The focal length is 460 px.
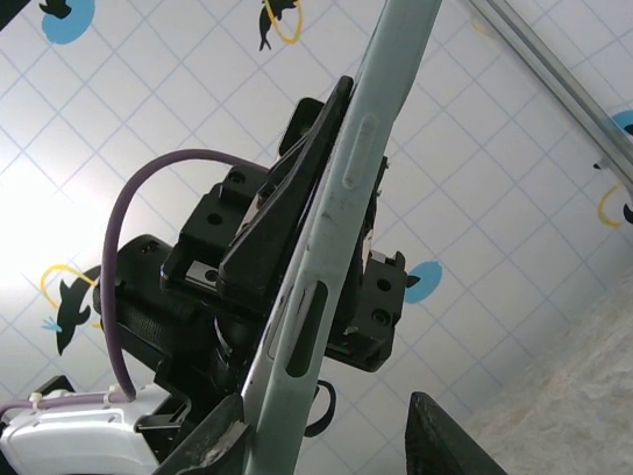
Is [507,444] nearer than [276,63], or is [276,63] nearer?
[507,444]

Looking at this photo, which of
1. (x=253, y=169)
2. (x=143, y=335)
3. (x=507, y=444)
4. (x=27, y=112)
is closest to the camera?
(x=253, y=169)

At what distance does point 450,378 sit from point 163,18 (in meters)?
0.744

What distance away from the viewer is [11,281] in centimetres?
73.1

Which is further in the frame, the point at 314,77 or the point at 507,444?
the point at 314,77

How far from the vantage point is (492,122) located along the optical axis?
2.427 ft

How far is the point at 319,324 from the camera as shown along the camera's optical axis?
100 mm

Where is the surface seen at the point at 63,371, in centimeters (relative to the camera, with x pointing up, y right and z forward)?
(-22.1, -41.7, 73.8)

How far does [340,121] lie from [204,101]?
638mm

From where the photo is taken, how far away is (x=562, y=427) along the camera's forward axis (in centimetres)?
53.1

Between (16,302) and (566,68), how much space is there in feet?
3.112

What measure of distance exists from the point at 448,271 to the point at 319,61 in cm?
39.8

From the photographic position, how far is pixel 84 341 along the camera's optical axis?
2.420 feet

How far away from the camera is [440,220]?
0.744 m

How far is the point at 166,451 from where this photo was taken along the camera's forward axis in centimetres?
28.1

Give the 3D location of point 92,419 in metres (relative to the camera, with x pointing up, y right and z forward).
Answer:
(-0.131, -0.161, 0.321)

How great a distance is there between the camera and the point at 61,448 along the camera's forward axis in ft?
1.102

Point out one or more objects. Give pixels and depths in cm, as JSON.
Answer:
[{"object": "case", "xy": [342, 221], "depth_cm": 10.1}]
